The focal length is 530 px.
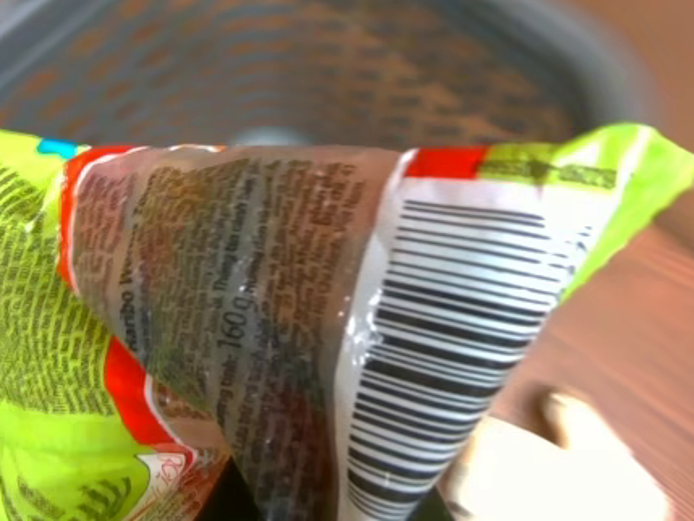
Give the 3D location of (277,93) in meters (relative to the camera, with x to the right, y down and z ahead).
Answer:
(-0.064, -0.152, 0.475)

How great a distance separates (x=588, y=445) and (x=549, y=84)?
1.066 feet

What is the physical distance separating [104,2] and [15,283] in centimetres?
27.3

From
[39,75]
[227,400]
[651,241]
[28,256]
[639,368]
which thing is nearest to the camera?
[227,400]

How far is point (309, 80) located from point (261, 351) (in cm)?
40.3

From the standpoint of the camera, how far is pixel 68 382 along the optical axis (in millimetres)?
98

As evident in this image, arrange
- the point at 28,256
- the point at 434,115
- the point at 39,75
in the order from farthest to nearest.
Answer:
the point at 434,115 → the point at 39,75 → the point at 28,256

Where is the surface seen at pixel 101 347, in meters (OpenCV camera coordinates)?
(-0.046, 0.016, 0.095)

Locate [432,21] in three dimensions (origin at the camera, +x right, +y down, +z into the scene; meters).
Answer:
(0.050, -0.140, 0.312)

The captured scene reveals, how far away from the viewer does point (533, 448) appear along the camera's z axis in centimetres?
43.9

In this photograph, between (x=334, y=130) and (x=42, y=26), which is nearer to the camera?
(x=42, y=26)

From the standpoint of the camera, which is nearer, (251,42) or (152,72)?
(152,72)

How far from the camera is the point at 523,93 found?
11.90 inches

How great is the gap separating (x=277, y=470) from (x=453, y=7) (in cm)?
29.0

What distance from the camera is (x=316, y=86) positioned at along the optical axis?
440mm

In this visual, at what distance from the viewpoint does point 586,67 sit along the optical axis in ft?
0.872

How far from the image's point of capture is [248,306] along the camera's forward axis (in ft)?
0.226

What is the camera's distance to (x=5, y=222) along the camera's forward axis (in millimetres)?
99

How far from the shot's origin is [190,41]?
385mm

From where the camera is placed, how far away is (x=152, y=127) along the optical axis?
41.6cm

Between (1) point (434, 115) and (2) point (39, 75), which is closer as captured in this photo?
(2) point (39, 75)

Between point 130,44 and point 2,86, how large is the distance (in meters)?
0.089

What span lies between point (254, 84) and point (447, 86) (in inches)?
7.75
